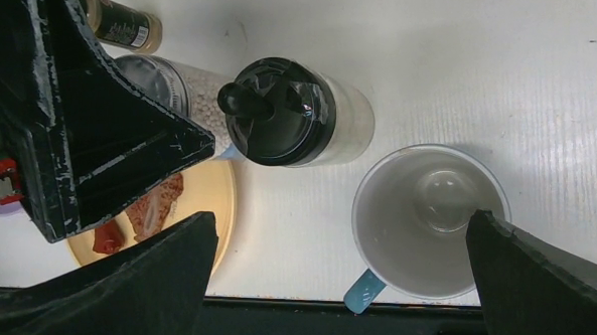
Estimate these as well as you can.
**Question:** How far ahead, along the approach direction, is the mug at column 428, row 184 from the gripper fingers in centimetres?
**Answer:** 11.2

**Question:** Tell me whether the jaws would still fall short of the dark spice jar at column 126, row 27 once pushed 20cm along their axis. (Y/N)
**Answer:** Y

**Question:** Is the mug at column 428, row 184 right of the gripper or left of it?
**Answer:** right

